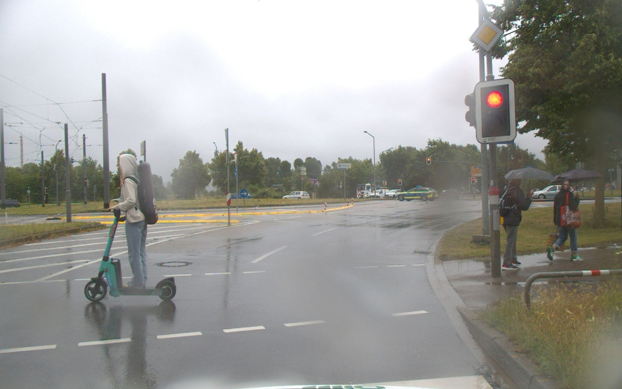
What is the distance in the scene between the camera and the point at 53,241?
1453 centimetres

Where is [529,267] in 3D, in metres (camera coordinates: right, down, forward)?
(3.91, 1.33, 9.61)

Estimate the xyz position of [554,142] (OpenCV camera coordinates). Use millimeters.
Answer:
(11334, -2200, 24895)

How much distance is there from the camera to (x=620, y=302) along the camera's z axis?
5.28 meters

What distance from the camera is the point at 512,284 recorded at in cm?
918

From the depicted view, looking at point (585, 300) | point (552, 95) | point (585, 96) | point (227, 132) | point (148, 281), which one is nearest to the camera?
point (585, 300)

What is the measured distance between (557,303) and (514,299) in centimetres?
50

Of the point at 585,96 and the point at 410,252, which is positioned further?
the point at 585,96

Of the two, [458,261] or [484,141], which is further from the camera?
[458,261]

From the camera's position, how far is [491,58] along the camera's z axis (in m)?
8.91

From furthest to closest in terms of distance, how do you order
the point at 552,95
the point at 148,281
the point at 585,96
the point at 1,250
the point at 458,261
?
the point at 552,95
the point at 585,96
the point at 1,250
the point at 458,261
the point at 148,281

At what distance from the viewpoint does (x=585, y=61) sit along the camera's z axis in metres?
15.0

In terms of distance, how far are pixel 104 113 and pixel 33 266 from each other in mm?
26868

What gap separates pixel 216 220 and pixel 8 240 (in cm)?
950

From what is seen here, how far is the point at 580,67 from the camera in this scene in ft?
50.6

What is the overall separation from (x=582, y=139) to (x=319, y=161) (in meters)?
25.0

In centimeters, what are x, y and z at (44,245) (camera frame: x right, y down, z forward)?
(-714, 137, 1375)

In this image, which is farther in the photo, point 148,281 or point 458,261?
point 458,261

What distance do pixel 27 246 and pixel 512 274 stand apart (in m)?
11.8

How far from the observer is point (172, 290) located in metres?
7.04

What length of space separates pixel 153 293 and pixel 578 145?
891 inches

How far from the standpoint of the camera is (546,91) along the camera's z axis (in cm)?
1646

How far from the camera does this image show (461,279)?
29.0 feet
